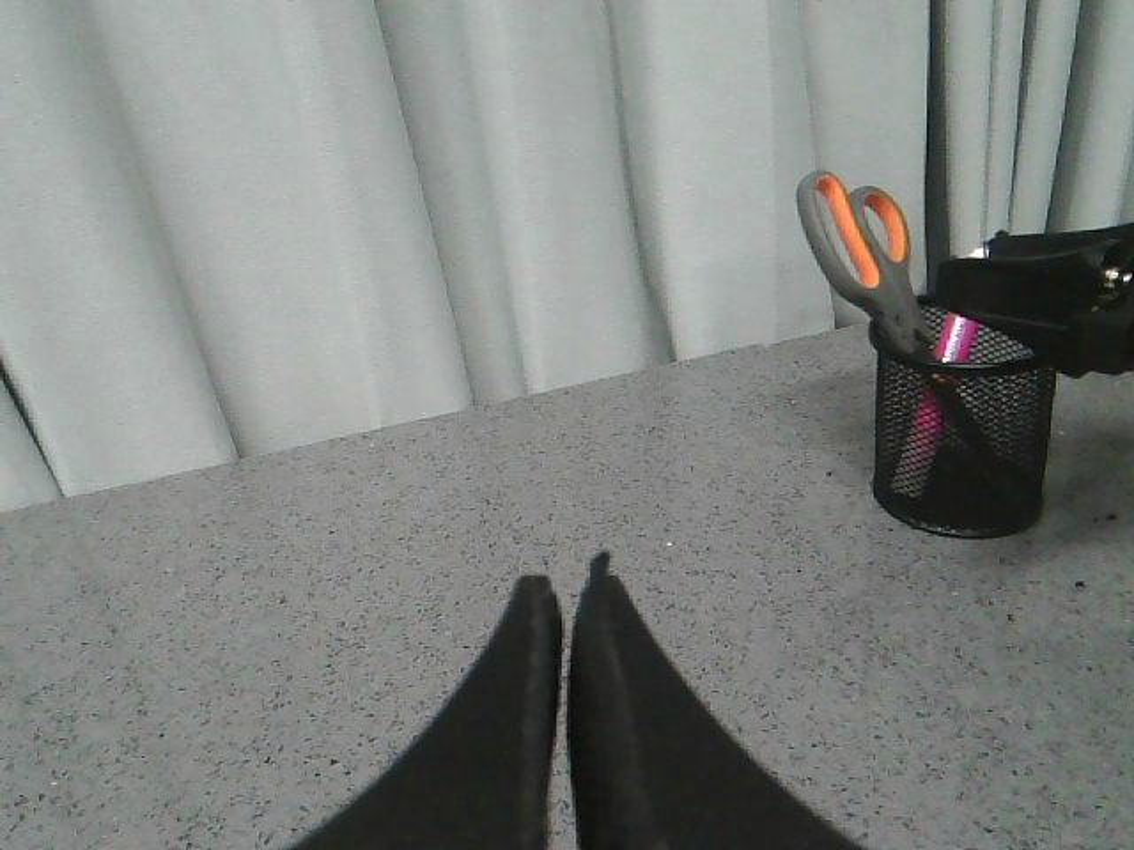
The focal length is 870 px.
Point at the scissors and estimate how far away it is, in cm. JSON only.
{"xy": [879, 287], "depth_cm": 41.7}
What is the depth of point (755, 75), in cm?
55.0
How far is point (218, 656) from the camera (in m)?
0.412
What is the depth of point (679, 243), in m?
0.609
